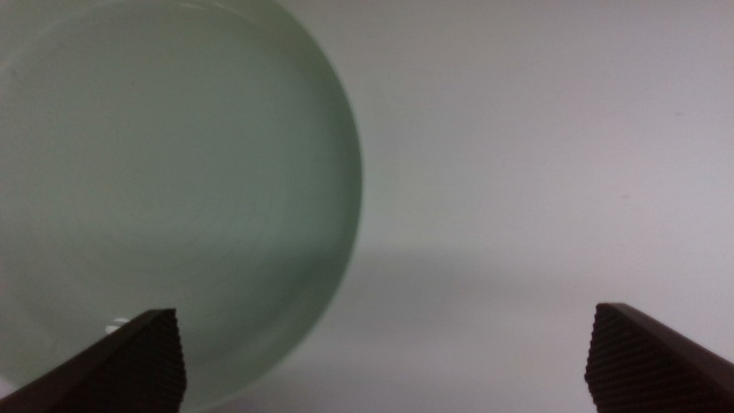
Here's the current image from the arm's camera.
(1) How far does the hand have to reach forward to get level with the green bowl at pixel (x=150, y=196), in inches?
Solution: Around 4.7 in to go.
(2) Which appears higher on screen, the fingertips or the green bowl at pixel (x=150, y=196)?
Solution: The green bowl at pixel (x=150, y=196) is higher in the image.
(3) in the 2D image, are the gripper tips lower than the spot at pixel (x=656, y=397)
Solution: No.
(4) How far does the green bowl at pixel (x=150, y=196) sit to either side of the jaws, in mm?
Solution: Should be 103 mm to the left.
